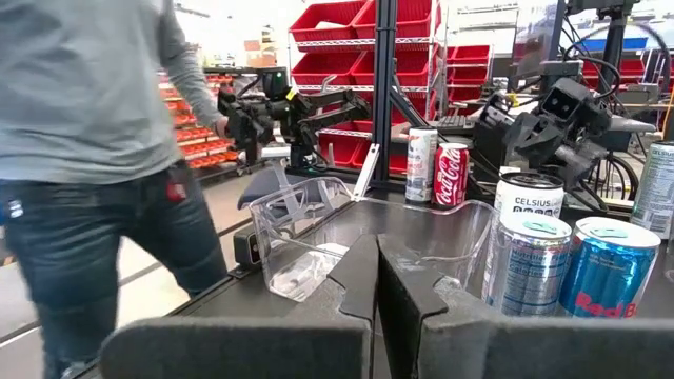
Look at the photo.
(1) Say whether the arm needs to shift left or right to align with the blue Red Bull can.
Solution: right
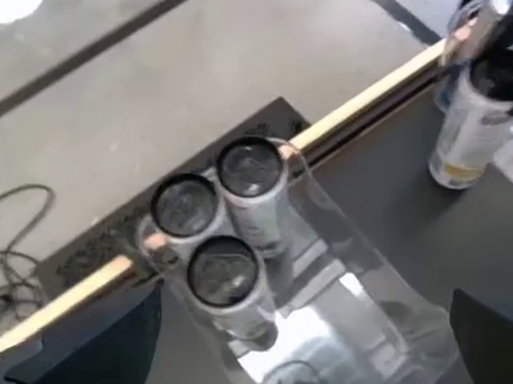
(2) Say whether the arm needs to shift left or right to align with the silver can located at (473,120).
Solution: right
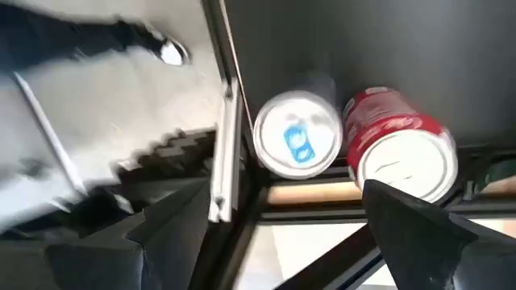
(3) Say whether the arm needs to shift left or right to align with the silver-topped can located at (298,132).
Solution: right
